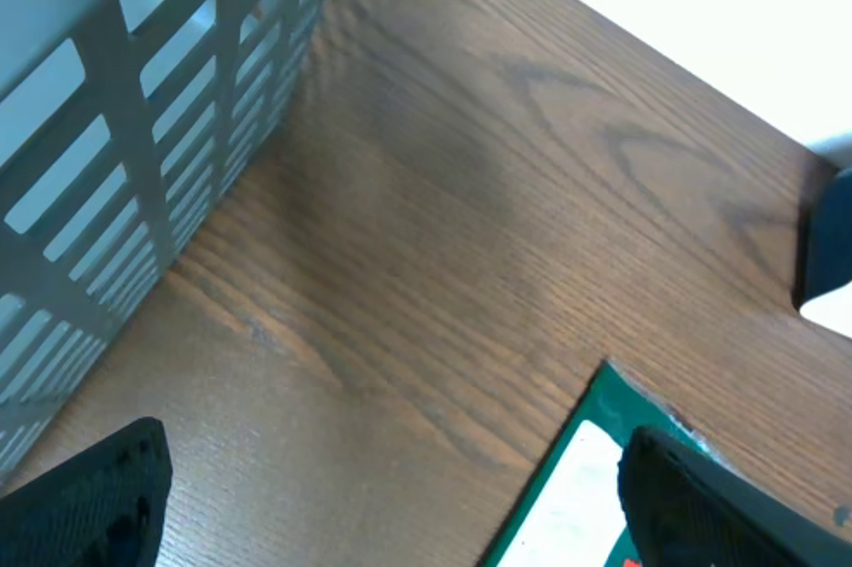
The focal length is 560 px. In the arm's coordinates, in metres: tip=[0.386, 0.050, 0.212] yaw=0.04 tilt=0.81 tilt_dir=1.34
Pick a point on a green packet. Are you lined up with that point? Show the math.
Green packet: pixel (565, 524)
Going straight down, the gripper lands at: (275, 443)
Offset right in the image: about 0.166 m
Offset up in the image: about -0.045 m
Image right, in the arm's axes = (cos(yaw), sin(yaw)) = (cos(0.04), sin(0.04)) = (0.999, 0.040)
Image up, in the arm's axes = (-sin(yaw), cos(yaw)) = (-0.040, 0.999)
Move = offset right * image right + offset up * image up = 0.166 * (0.999, 0.040) + (-0.045) * (-0.040, 0.999) = (0.168, -0.038) m
Target = tip + move = (0.386, 0.050) + (0.168, -0.038) = (0.554, 0.012) m
Distance to move = sqrt(0.168^2 + (-0.038)^2) = 0.172 m
Lined up (within 0.02 m)? 0.172 >= 0.02, so no
